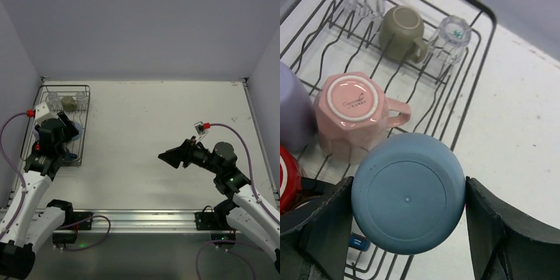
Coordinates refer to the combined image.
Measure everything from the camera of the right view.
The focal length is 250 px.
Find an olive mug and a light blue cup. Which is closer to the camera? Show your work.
Olive mug: at (400, 28), depth ~ 34.3 cm
Light blue cup: at (407, 185), depth ~ 11.9 cm
Comparison: 11.9 < 34.3
Answer: light blue cup
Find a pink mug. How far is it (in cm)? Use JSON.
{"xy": [353, 108], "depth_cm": 23.1}
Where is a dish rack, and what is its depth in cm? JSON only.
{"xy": [474, 83], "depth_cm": 45.0}
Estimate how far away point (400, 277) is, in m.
0.329
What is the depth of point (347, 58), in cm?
39.1
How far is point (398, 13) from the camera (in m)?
0.346
